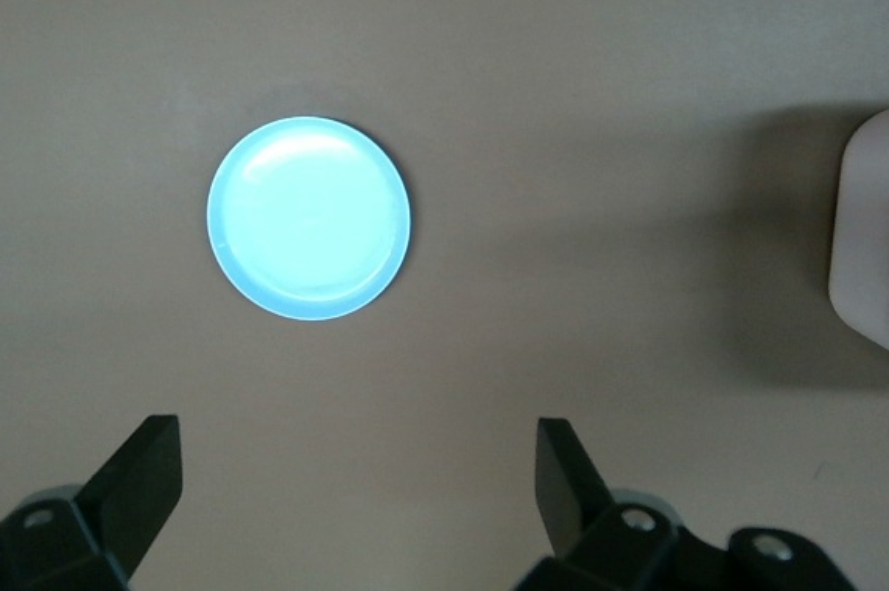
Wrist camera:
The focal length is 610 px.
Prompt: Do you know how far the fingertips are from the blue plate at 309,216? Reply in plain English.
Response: The separation between the fingertips and the blue plate at 309,216 measures 0.406 m.

